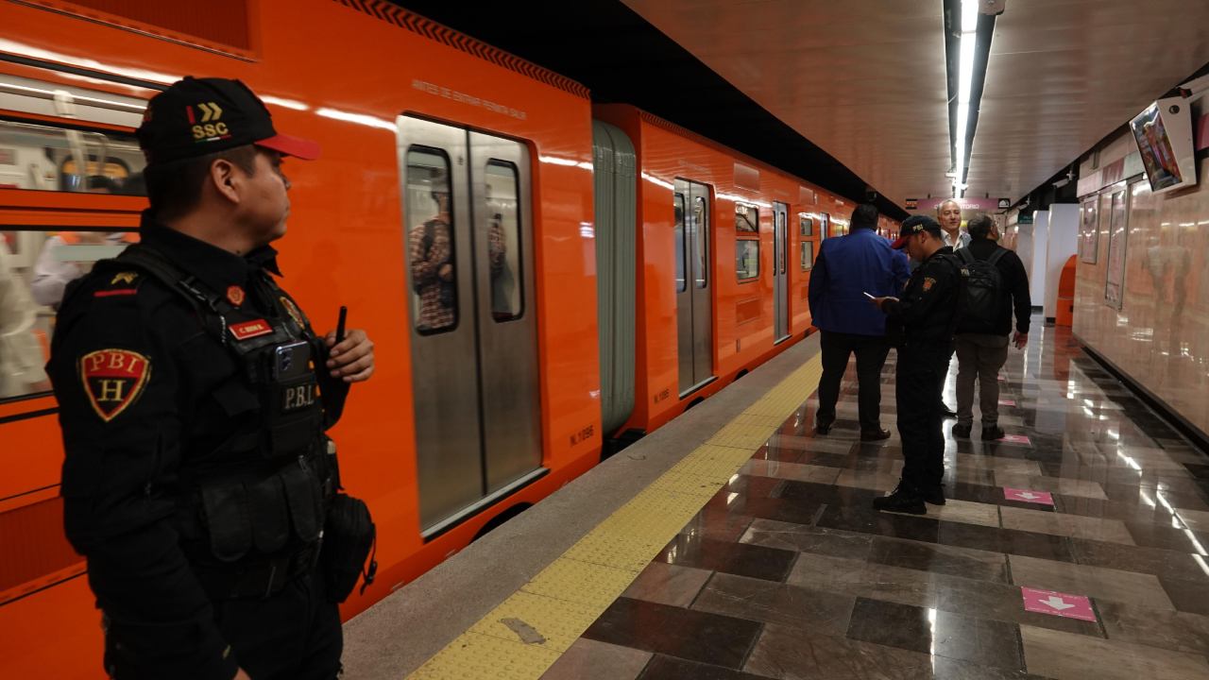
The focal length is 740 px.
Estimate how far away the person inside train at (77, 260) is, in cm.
193.8
